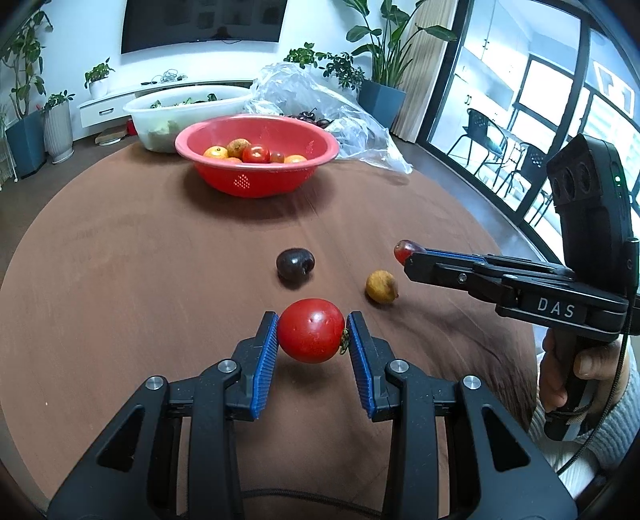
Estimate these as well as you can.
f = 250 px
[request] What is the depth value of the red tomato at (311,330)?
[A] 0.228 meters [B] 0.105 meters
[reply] [B] 0.105 meters
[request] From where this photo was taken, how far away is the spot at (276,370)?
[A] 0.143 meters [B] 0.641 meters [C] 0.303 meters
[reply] [A] 0.143 meters
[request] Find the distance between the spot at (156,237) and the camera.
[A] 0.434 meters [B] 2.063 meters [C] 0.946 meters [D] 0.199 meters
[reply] [D] 0.199 meters
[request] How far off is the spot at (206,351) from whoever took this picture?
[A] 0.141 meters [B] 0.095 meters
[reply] [A] 0.141 meters
